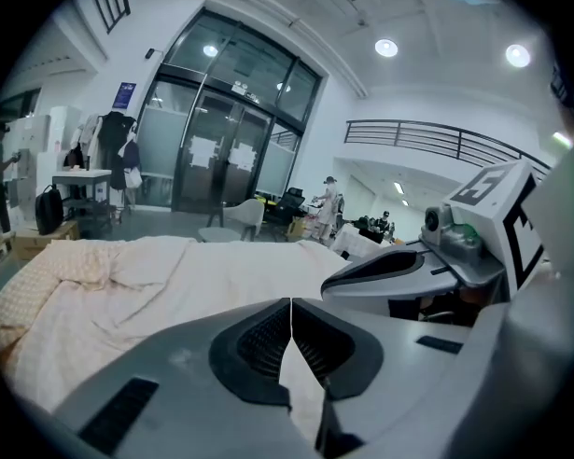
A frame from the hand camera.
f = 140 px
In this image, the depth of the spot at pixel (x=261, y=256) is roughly 19.3in.
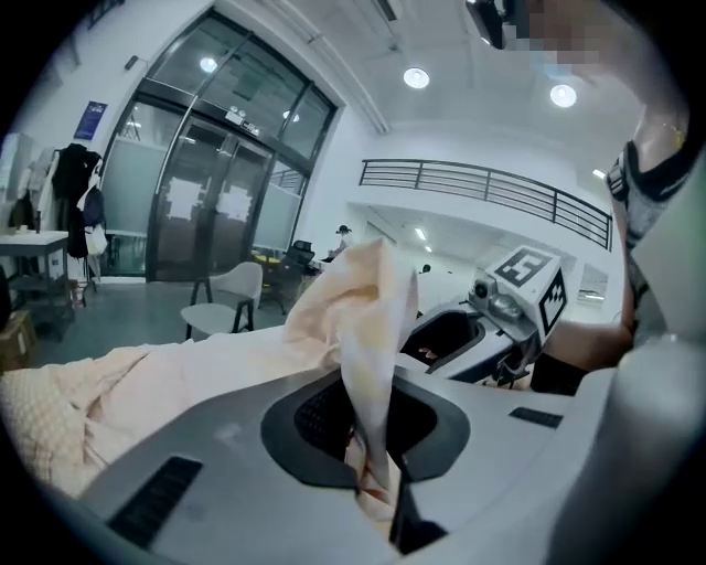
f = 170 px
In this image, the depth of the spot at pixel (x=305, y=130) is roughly 108.4in.
